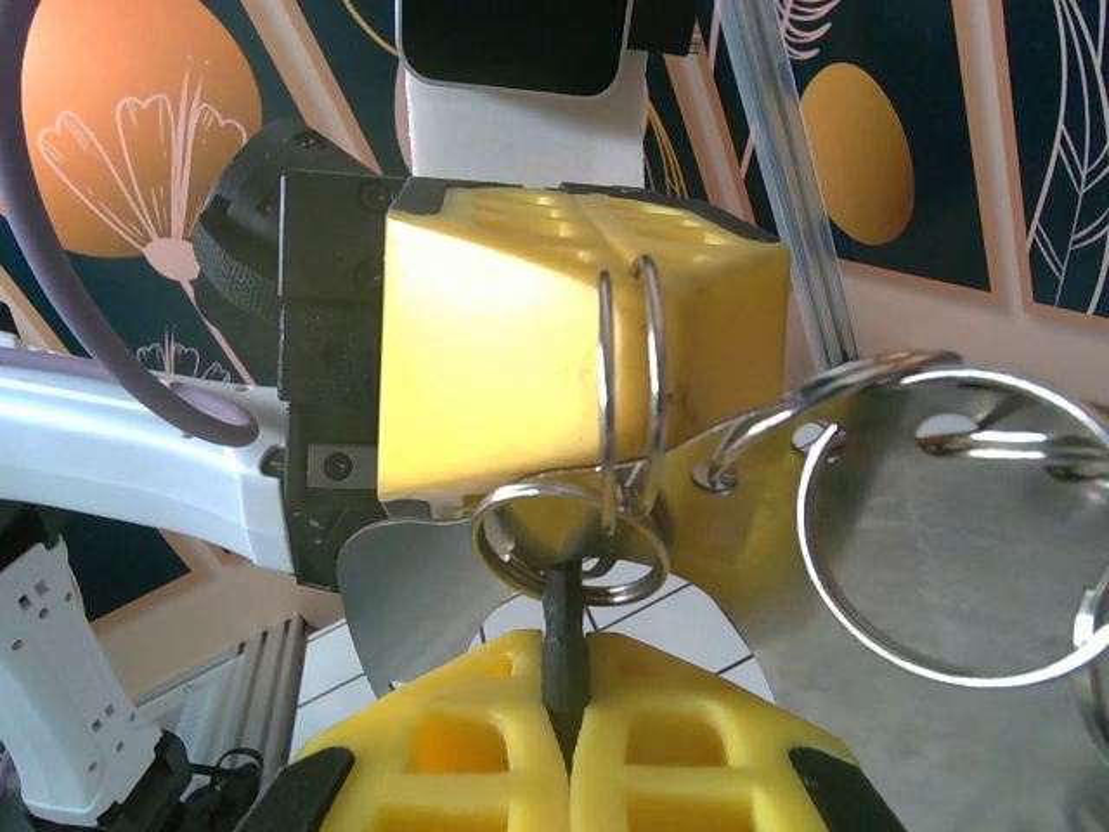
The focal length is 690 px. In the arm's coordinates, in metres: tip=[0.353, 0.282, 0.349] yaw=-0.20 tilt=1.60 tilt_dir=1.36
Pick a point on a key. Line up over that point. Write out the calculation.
Key: at (564, 628)
Spot straight below the gripper: (569, 675)
Offset right in the image ≈ 0.006 m
Offset up in the image ≈ -0.011 m (as if seen from straight overhead; perspective puts the point's pixel above the landing spot)
Image right, in the arm's axes = (cos(yaw), sin(yaw)) = (cos(-0.20), sin(-0.20)) = (0.980, -0.199)
Image up, in the arm's axes = (-sin(yaw), cos(yaw)) = (0.199, 0.980)
Move = offset right × image right + offset up × image up = 0.006 × (0.980, -0.199) + (-0.011) × (0.199, 0.980) = (0.004, -0.012) m
New position = tip + move = (0.353, 0.282) + (0.004, -0.012) = (0.357, 0.270) m
Length of the move = √(0.004² + (-0.012)²) = 0.013 m
Lined up to begin with (within 0.02 m)? 0.013 < 0.02, so yes
